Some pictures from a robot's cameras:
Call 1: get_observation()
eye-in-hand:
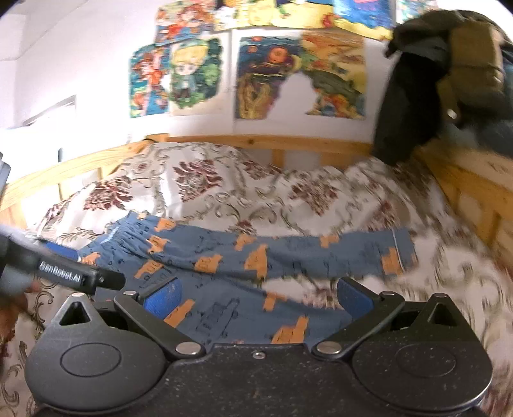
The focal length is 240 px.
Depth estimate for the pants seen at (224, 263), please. 43.8 cm
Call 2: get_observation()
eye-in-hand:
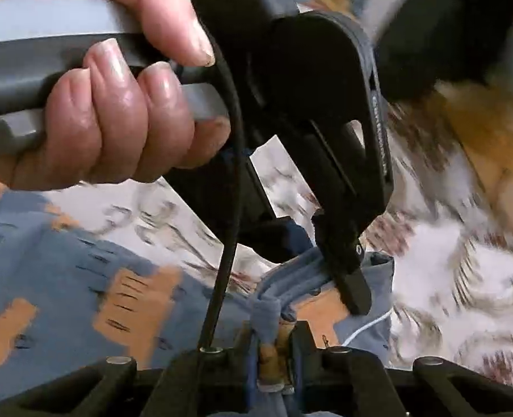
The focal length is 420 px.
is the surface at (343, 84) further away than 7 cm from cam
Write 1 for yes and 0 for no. 1
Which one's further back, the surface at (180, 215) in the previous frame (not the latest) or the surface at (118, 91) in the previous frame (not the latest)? the surface at (118, 91) in the previous frame (not the latest)
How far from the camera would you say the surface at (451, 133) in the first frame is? 45.2 cm
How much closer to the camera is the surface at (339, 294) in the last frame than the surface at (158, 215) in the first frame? 40.6 cm
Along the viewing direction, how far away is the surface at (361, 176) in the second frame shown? 16.2 cm
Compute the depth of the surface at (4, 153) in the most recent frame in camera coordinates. 10.4 cm
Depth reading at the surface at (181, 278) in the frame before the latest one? 41.3 cm
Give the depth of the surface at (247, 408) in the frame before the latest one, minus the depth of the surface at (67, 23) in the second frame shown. -7.5 cm
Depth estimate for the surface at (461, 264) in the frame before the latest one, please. 28.6 cm
